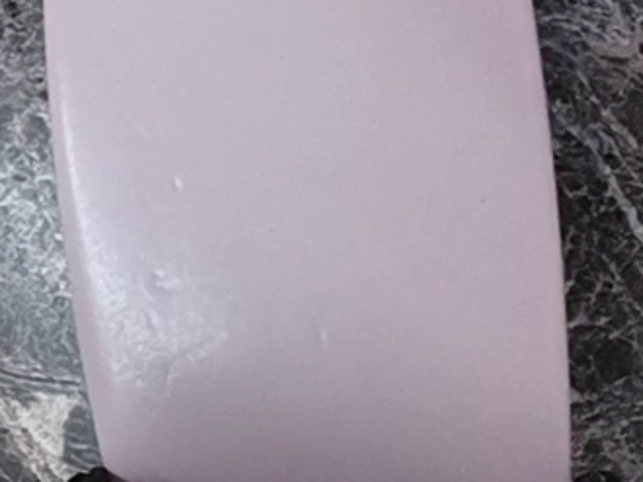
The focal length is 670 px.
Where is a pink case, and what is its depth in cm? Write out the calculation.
Pixel: (319, 155)
Edge pixels: (61, 206), (551, 156)
Size in pixels = sqrt((551 - 61)**2 + (206 - 156)**2) = 493 px
True size ~ 6.6 cm
Distance = focal length * true size / size in pixels = 670 * 6.6 / 493 = 9.0 cm
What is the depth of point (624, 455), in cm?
11.3
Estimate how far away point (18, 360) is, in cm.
12.0
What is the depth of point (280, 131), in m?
0.084
